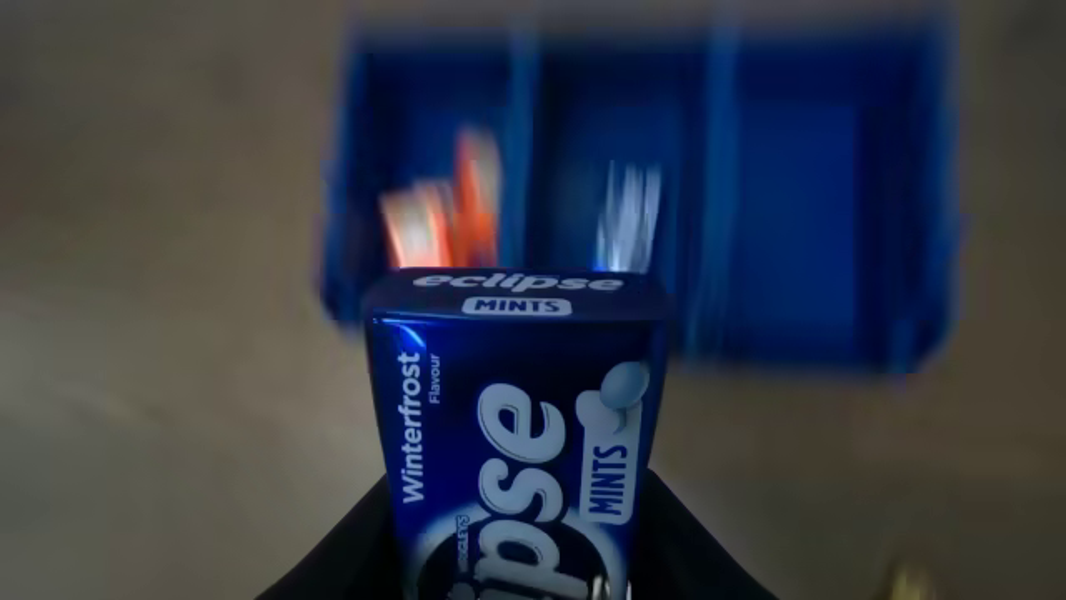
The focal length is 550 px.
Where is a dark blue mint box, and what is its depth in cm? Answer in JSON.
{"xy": [520, 355], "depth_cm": 5.9}
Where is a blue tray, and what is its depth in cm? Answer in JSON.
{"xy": [790, 130], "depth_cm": 32.4}
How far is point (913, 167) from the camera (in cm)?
25.6
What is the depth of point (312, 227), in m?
0.361
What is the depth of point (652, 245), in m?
0.316
